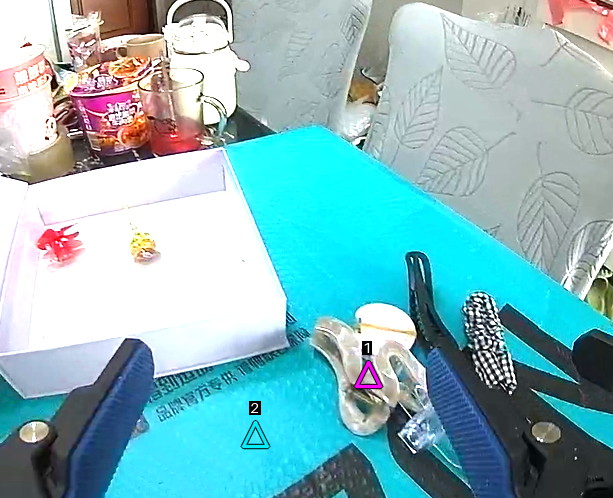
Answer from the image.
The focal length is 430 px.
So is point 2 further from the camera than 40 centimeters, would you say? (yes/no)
no
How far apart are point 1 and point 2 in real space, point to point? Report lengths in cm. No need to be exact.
9 centimeters
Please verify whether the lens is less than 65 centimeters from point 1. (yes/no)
yes
